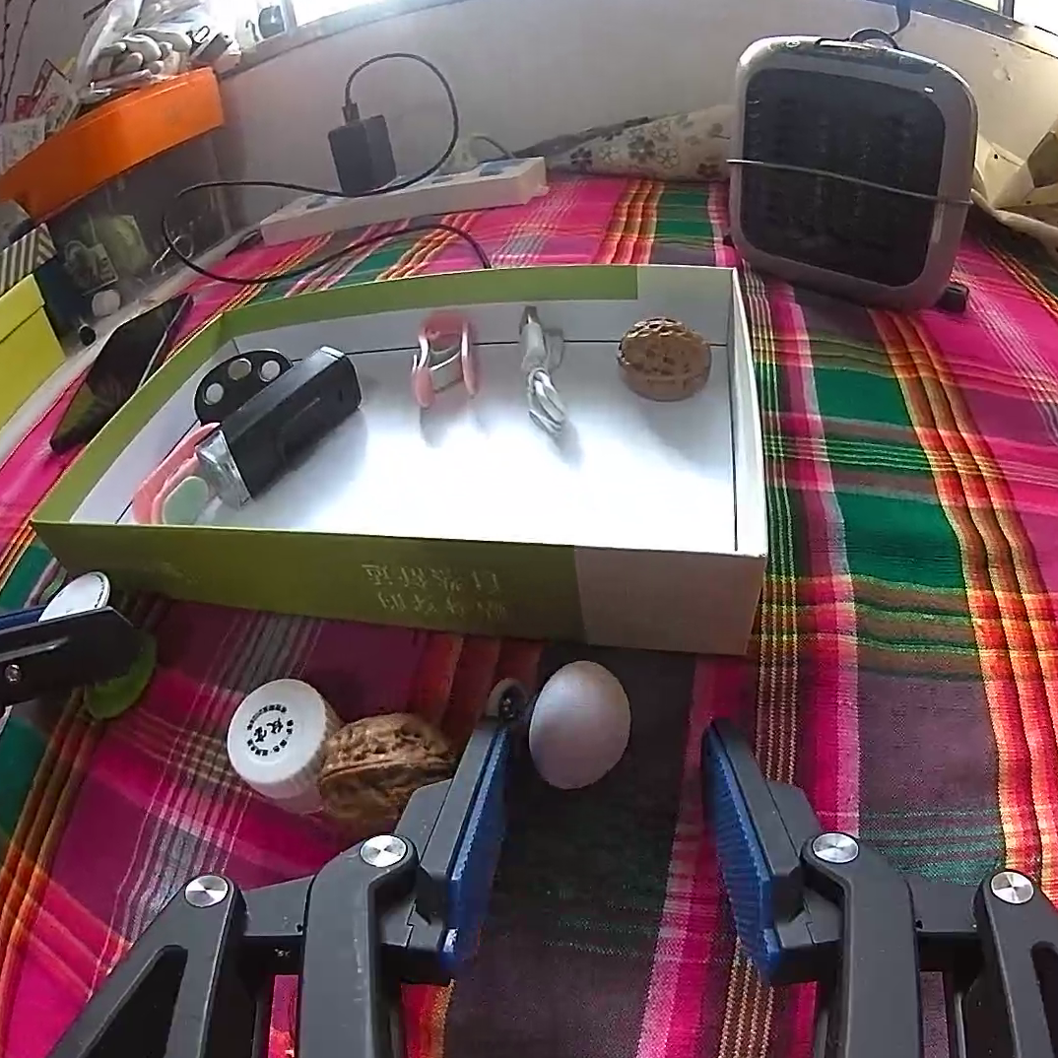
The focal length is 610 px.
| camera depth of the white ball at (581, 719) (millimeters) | 111 |
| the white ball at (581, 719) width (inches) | 0.8 |
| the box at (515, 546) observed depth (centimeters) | 11.9 |
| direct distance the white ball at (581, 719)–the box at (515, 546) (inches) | 1.4 |
